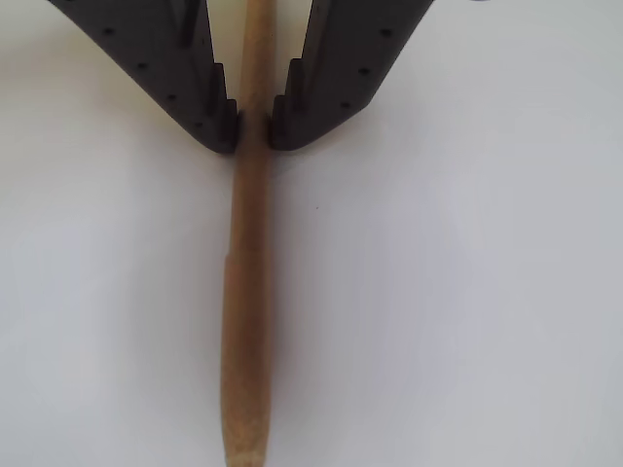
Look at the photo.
So how far away from us is pixel (77, 442) in this picture? Use centimetres. Roughly is fine. Tell me briefly.
I'd estimate 9 centimetres.
Give me the range from the camera to pixel (30, 400). Use centimetres. Roughly is fine. Tell me briefly.
About 9 centimetres.
